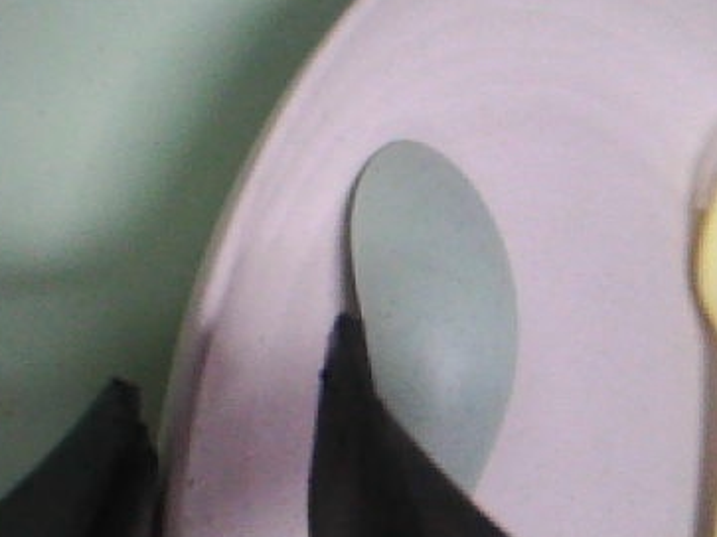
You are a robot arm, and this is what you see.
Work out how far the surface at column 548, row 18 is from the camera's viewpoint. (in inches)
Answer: 8.1
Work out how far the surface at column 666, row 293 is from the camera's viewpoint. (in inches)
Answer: 9.5
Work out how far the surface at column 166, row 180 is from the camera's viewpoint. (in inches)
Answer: 6.3
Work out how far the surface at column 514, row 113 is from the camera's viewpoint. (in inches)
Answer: 8.1
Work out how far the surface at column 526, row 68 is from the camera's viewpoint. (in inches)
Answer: 8.1
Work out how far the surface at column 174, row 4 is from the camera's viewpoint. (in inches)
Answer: 6.4
